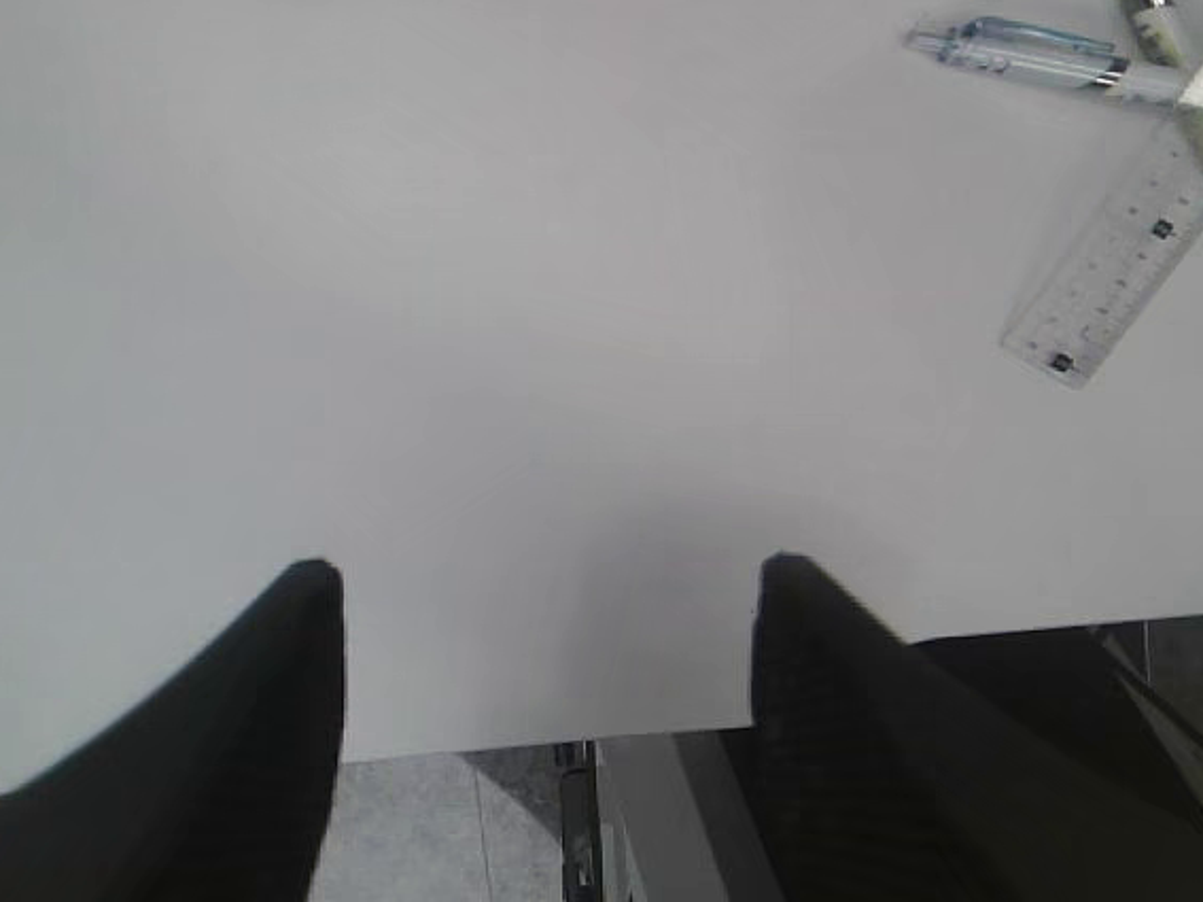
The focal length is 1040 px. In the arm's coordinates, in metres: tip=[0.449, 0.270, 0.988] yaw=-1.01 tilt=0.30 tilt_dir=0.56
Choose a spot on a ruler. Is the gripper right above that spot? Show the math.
Ruler: pixel (1148, 223)
Where the gripper would land: (539, 410)
Gap right in the picture ≈ 0.193 m
Gap up in the picture ≈ 0.062 m
Picture right, in the arm's axes = (cos(yaw), sin(yaw)) = (cos(-1.01), sin(-1.01)) = (0.532, -0.847)
Picture up, in the arm's axes = (-sin(yaw), cos(yaw)) = (0.847, 0.532)
Move = gap right × picture right + gap up × picture up = 0.193 × (0.532, -0.847) + 0.062 × (0.847, 0.532) = (0.155, -0.130) m
Goal = tip + move = (0.449, 0.270) + (0.155, -0.130) = (0.604, 0.140) m
Distance to move = √(0.155² + (-0.130)²) = 0.202 m
Lined up (within 0.02 m)? 0.202 ≥ 0.02, so no
